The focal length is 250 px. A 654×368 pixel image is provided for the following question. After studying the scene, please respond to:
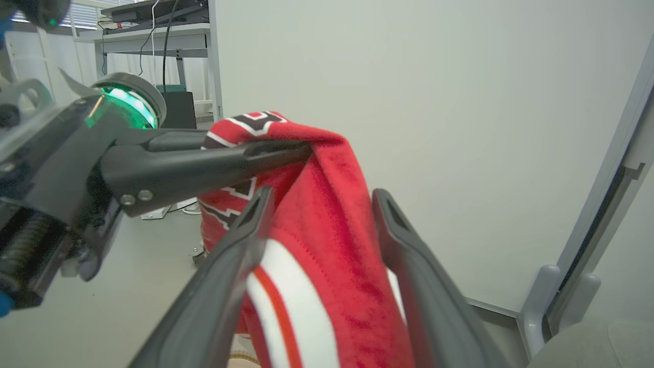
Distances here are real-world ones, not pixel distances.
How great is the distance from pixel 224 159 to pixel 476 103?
577mm

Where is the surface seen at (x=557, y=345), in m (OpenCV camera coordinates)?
(0.350, 0.246, 0.352)

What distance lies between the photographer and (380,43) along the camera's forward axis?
1.824ft

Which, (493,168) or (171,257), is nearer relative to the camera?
(493,168)

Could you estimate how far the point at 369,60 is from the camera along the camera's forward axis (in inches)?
22.77

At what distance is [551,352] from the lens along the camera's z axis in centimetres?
35.4

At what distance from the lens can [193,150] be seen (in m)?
0.10

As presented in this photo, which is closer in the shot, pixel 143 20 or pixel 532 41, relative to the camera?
pixel 532 41

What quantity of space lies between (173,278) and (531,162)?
102.9cm

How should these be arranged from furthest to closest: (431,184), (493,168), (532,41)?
(431,184), (493,168), (532,41)

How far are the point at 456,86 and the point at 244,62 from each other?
56.4cm

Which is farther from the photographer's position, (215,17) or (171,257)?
(171,257)

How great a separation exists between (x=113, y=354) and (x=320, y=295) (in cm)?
78.3

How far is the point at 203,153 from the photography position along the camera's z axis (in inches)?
3.77

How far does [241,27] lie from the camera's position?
0.68 meters

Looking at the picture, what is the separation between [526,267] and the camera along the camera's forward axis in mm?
586

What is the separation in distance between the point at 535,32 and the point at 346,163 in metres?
0.58

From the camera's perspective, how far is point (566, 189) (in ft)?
1.65

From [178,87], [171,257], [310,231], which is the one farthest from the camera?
[178,87]

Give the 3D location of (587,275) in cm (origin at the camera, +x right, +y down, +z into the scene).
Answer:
(59.5, 21.2, 53.3)

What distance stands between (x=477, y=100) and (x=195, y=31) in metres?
0.91

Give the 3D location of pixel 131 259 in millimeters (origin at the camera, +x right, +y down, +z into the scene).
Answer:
(-689, 274, 865)

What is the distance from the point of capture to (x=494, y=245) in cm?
60.0
